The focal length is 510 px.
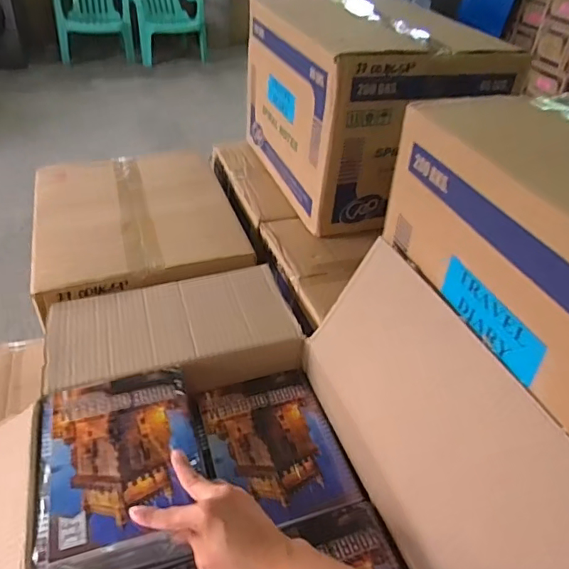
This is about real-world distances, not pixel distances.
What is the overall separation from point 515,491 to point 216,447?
0.338 m

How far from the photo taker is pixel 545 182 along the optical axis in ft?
1.857

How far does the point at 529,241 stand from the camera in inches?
16.03

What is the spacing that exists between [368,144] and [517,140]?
257mm

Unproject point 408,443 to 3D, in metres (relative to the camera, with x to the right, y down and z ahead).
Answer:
(0.125, 0.160, 0.525)

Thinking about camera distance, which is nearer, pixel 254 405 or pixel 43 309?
pixel 254 405

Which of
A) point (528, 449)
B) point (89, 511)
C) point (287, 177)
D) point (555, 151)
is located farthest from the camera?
point (287, 177)

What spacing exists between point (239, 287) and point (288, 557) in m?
0.415

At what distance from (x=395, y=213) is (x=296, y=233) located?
29.3cm

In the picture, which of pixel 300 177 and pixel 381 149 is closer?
pixel 381 149

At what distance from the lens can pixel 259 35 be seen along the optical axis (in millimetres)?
978

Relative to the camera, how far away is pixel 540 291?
1.327 ft

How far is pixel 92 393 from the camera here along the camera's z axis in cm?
60.8

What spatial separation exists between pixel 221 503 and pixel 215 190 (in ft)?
2.176

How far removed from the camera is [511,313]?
444 mm

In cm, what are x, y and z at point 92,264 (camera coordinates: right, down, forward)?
(-31.1, -3.3, 82.3)

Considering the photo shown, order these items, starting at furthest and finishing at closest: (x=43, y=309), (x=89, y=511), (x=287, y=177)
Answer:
(x=287, y=177) → (x=43, y=309) → (x=89, y=511)

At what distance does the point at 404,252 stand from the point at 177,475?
350 mm

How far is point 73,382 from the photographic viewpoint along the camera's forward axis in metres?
0.625

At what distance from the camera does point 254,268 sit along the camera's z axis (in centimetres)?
82.2

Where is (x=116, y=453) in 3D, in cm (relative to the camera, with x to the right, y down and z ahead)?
(-17.8, 17.7, 54.7)

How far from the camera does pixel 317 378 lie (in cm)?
68.3

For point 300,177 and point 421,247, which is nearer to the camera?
point 421,247
